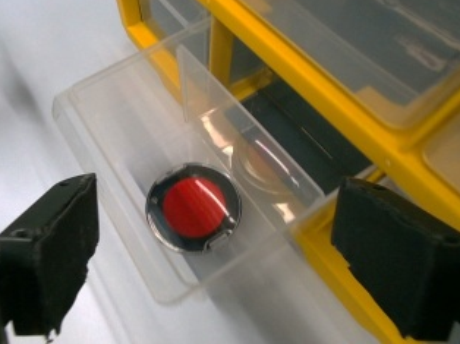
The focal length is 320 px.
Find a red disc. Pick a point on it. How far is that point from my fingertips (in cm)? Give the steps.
Where the fingertips would meet: at (209, 186), depth ≈ 11.2 cm
Red disc: at (194, 202), depth ≈ 20.7 cm
Ahead = object depth - fingertip depth = 20.7 - 11.2 = 9.5 cm
Right of the fingertips ≈ -0.2 cm
Down from the fingertips ≈ 1.6 cm
Straight-line distance = √(ahead² + right² + down²) = √(9.5² + (-0.2)² + 1.6²) = 9.6 cm
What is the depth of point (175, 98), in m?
0.288
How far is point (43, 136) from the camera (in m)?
0.277
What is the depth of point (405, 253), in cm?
7.0
